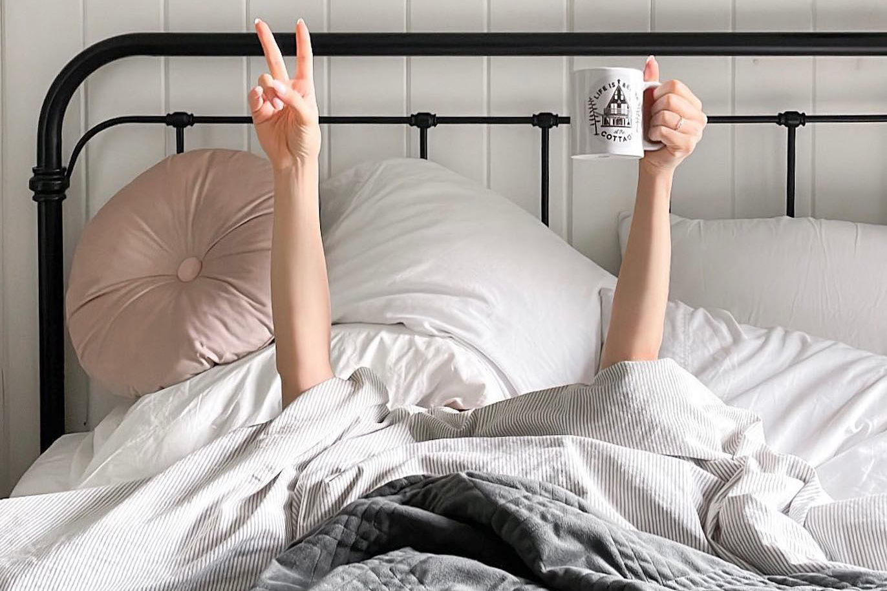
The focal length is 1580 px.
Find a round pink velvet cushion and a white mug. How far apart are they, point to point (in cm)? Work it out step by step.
Round pink velvet cushion: pixel (174, 272), depth ≈ 208.6 cm
White mug: pixel (609, 114), depth ≈ 161.6 cm
Gap across the image ≈ 54.8 cm
Depth gap = 208.6 − 161.6 = 47.0 cm
Distance = √(gap across the image² + depth gap²) = √(54.8² + 47.0²) = 72.2 cm
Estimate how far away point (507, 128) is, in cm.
233.4
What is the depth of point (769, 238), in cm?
215.0
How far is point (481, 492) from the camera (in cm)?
134.4
